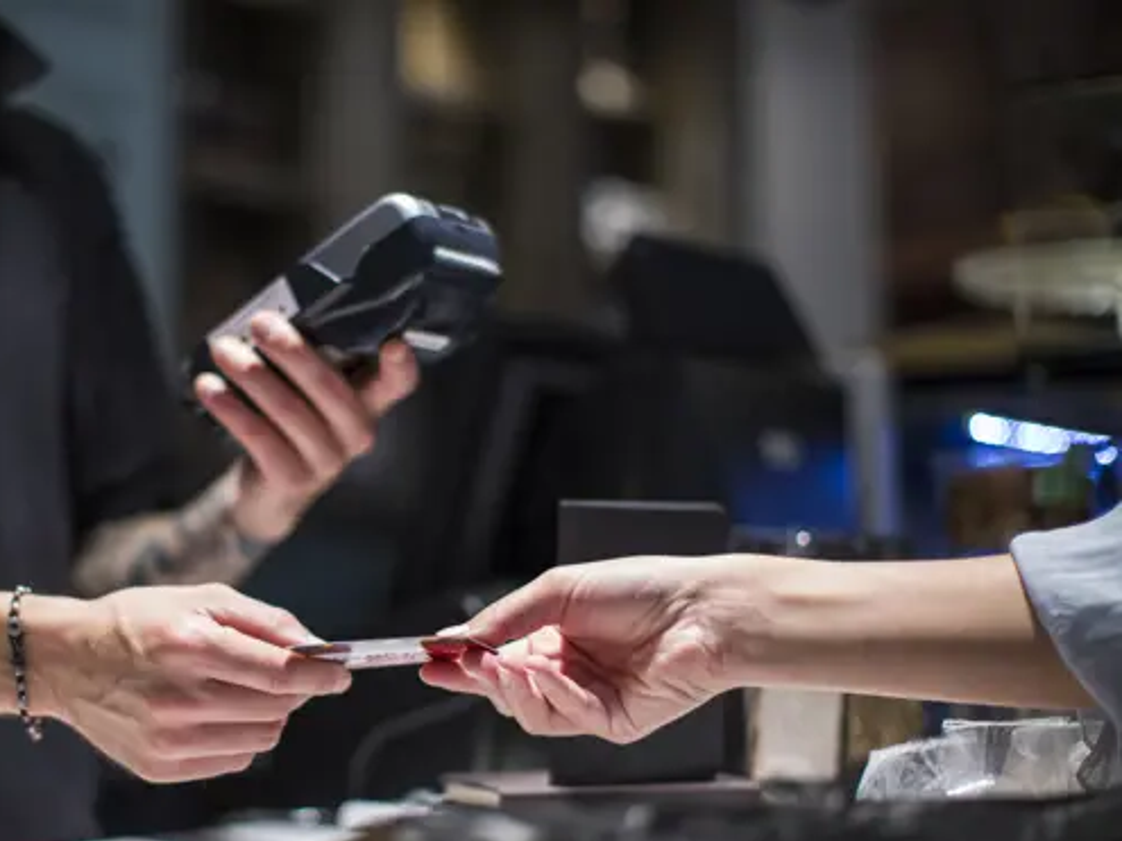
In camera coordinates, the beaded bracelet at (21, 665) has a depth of 42.4 in.
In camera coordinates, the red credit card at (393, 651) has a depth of 40.6 in.
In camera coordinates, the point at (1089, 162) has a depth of 50.4 in.
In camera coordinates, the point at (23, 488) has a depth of 52.5 in.
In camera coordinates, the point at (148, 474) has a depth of 57.1 in.
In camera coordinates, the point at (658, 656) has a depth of 39.1 in.
